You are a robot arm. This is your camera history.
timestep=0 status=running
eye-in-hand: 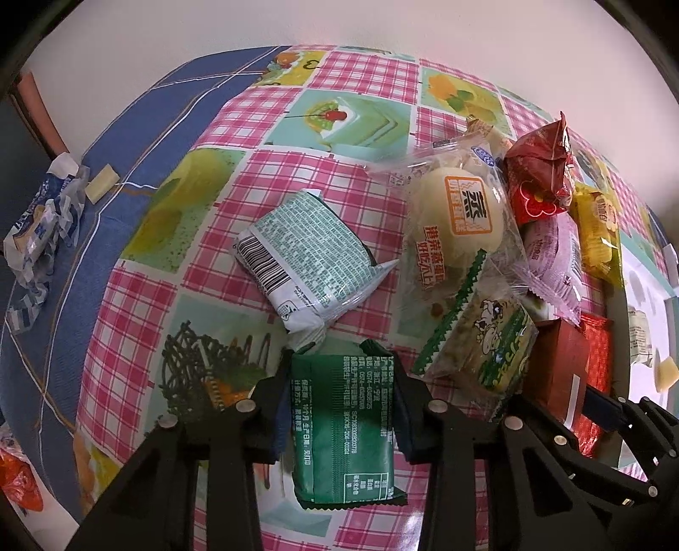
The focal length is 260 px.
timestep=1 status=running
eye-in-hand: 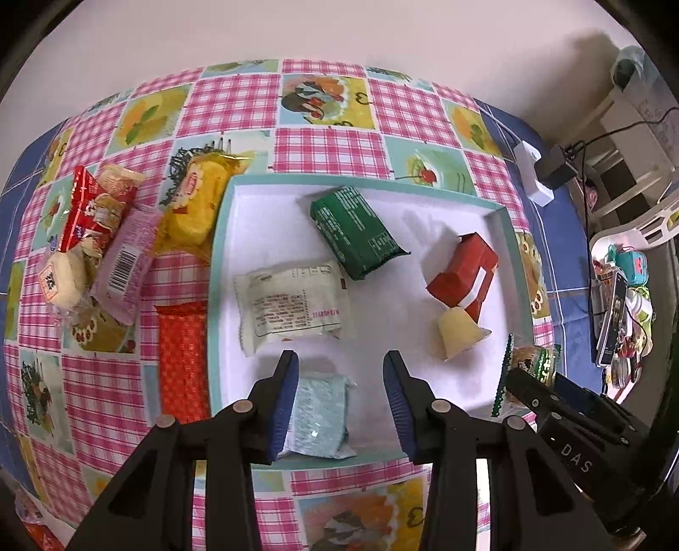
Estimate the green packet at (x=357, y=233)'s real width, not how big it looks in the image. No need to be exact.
~48 millimeters
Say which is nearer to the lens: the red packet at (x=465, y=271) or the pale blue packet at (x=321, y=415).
the pale blue packet
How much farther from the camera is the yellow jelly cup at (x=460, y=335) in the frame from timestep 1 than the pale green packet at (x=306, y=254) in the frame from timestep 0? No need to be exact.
77 millimeters
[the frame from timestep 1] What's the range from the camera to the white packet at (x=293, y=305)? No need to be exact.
~187 millimeters
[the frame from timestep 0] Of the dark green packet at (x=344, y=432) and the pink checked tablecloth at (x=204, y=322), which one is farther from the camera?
the pink checked tablecloth
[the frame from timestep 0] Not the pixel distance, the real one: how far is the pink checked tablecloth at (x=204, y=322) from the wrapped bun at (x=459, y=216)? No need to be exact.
~144 millimeters
